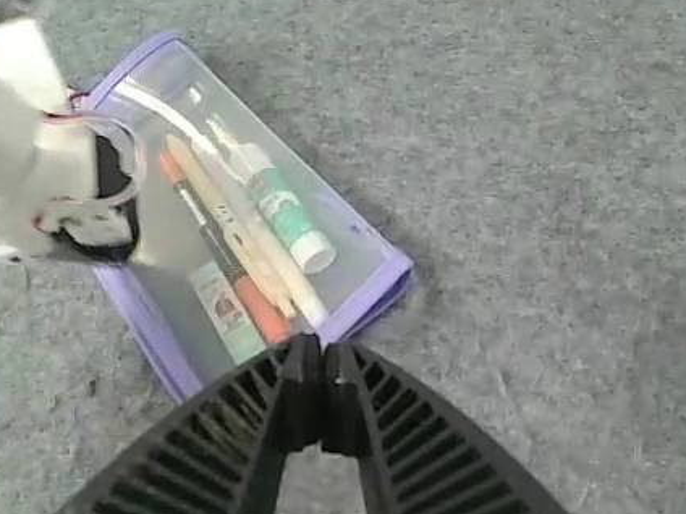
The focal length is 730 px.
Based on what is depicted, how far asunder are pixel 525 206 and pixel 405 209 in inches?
2.45

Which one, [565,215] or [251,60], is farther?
[251,60]

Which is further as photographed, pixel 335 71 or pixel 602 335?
pixel 335 71

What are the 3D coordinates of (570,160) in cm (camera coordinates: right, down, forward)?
(12.0, -5.1, 37.7)

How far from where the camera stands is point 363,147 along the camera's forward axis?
0.406m

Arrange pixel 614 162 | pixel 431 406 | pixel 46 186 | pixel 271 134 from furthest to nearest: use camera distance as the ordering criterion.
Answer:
pixel 271 134, pixel 614 162, pixel 46 186, pixel 431 406

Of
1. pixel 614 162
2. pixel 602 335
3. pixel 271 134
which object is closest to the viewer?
pixel 602 335

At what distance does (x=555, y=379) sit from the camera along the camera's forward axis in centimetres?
32.9

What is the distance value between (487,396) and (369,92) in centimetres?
19.0

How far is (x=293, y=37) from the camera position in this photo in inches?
17.81

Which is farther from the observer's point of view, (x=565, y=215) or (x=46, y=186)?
(x=565, y=215)

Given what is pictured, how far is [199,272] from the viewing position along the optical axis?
391 millimetres

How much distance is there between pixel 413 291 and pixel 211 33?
0.225m

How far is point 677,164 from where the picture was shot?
1.196 feet

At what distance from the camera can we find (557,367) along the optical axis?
332mm

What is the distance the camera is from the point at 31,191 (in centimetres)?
29.0

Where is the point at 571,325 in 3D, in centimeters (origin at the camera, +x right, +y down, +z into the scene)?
(10.8, 3.2, 33.9)

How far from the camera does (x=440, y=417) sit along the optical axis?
0.347ft

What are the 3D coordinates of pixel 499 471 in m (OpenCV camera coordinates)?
(0.020, 0.027, 0.093)

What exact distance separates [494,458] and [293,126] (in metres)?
0.345

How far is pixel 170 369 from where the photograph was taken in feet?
1.209

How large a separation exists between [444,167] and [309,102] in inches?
3.65

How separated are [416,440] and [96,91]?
0.410 metres
